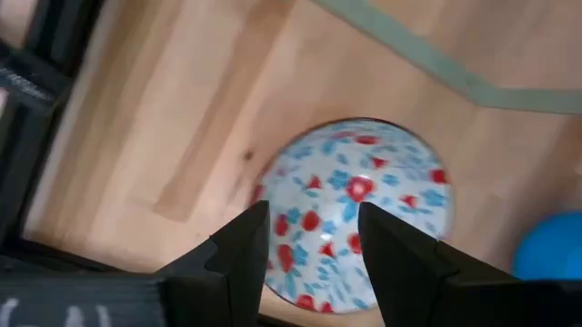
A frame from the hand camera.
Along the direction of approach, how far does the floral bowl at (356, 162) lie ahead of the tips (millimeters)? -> 92
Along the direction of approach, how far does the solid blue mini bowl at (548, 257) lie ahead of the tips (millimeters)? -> 99
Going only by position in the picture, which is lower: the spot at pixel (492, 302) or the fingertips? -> the spot at pixel (492, 302)
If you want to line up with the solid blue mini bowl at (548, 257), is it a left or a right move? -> right
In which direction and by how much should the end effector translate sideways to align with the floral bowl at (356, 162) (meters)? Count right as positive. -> 0.033
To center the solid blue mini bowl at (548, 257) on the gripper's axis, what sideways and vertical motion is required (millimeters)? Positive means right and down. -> 195, 94
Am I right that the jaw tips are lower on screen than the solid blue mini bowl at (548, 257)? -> no
